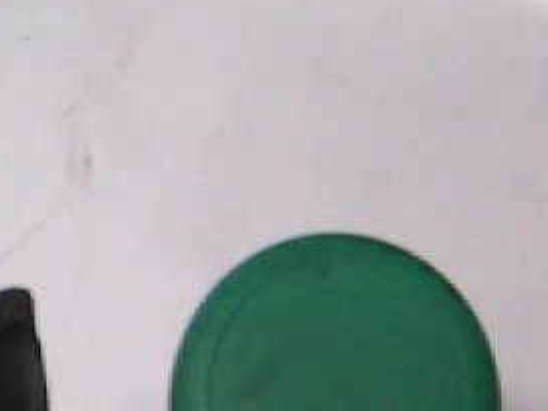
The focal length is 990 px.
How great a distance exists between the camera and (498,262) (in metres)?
0.204

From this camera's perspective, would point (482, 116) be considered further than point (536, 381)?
Yes

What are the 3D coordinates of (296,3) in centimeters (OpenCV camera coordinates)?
(0.5, -4.7, 23.1)

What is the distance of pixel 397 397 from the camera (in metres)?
0.117

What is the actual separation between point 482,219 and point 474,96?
0.097 ft

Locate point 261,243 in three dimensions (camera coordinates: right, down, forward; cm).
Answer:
(-0.2, 0.8, 20.7)

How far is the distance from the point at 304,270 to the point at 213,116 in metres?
0.101

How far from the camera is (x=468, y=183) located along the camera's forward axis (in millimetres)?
211

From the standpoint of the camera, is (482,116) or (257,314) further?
(482,116)

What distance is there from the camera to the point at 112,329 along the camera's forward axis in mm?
201

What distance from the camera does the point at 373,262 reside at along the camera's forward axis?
12.4 centimetres

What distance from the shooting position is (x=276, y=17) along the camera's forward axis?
0.229 m

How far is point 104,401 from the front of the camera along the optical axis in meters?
0.195

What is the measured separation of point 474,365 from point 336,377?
0.054 ft

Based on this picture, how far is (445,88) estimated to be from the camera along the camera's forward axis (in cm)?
22.0

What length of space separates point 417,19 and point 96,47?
0.244 feet

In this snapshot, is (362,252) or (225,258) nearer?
(362,252)

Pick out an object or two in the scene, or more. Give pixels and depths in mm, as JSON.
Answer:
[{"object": "green button", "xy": [334, 393], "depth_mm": 117}]
